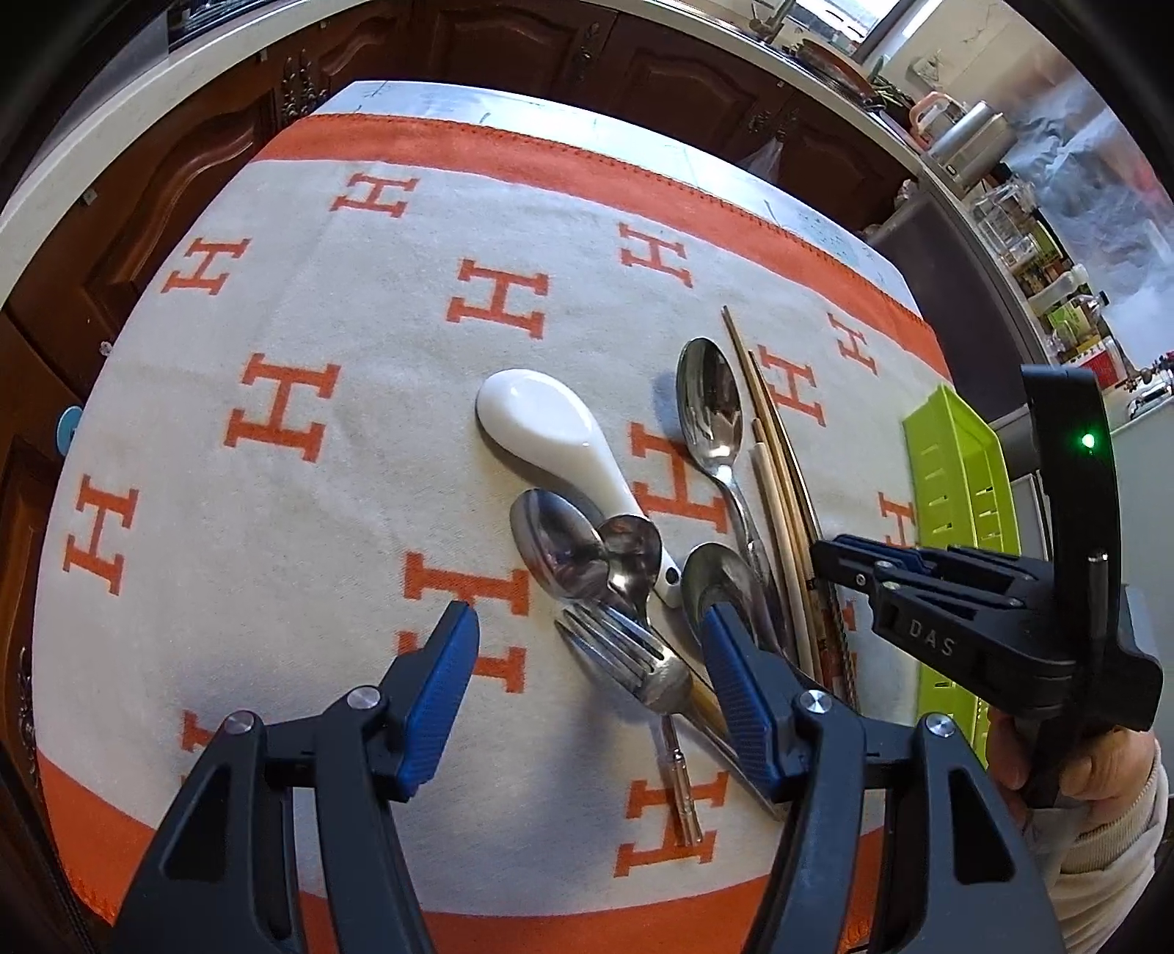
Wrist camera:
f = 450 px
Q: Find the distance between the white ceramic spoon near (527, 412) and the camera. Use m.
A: About 0.169 m from the camera.
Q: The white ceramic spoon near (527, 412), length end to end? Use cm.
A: I make the white ceramic spoon near (527, 412) about 7.0 cm.
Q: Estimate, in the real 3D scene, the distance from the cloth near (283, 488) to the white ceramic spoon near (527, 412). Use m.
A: They're about 0.100 m apart.
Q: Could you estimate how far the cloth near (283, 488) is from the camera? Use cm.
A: It's about 14.4 cm away.
